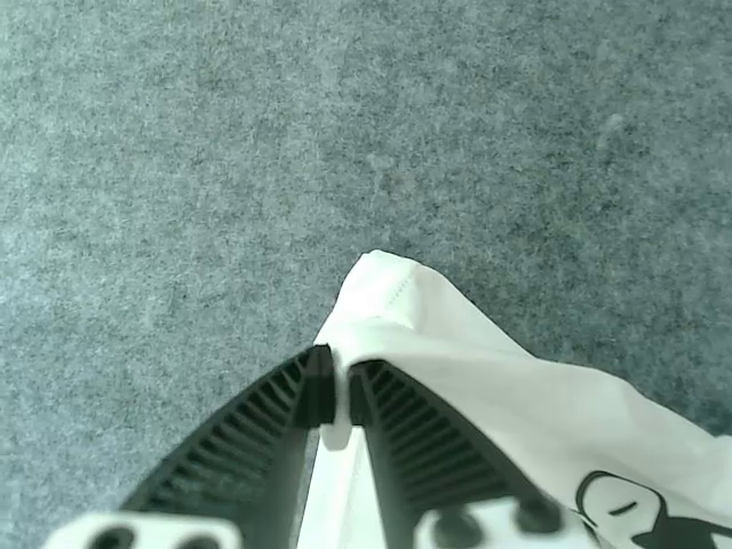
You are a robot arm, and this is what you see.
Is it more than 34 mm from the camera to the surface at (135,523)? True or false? True.
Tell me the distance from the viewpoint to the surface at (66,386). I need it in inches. Looks like 8.5 in.
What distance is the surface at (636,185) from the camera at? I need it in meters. 0.215 m from the camera.
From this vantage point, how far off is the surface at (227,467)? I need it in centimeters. About 8.9 cm from the camera.
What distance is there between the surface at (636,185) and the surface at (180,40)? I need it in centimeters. Roughly 20.9 cm.
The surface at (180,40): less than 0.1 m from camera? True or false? False.
